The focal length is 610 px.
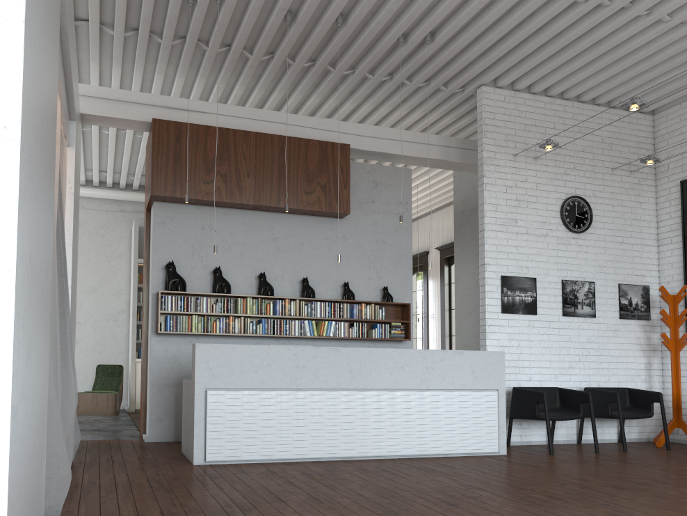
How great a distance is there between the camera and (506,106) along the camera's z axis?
833 centimetres

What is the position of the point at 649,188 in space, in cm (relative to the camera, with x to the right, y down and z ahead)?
(425, -94, 907)

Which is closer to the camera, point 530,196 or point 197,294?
point 197,294

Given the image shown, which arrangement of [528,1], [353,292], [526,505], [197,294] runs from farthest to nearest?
[353,292]
[197,294]
[528,1]
[526,505]

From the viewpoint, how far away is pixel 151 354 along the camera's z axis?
279 inches

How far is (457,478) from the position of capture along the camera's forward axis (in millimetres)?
5164

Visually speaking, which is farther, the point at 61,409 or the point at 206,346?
the point at 206,346

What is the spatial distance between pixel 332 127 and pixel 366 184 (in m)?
0.88

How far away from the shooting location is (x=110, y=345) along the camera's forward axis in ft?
39.2

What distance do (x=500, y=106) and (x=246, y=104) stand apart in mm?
3417

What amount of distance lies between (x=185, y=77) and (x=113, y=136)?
2.55 metres

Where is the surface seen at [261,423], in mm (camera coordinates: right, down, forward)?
(-799, 1594, 5720)

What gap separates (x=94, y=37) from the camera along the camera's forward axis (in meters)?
6.87

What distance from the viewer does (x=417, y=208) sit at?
14351mm

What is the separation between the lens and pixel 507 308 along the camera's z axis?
7846 mm

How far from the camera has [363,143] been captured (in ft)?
28.2

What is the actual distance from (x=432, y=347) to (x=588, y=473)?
8518 millimetres

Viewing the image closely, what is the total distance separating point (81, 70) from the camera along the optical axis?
784 cm

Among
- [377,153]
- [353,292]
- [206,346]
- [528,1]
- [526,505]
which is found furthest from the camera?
[377,153]

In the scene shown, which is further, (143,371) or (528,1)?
(143,371)

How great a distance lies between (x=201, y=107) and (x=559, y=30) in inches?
164

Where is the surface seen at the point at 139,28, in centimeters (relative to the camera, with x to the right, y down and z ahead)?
(-222, -250, 683)

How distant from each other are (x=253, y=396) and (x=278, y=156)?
132 inches
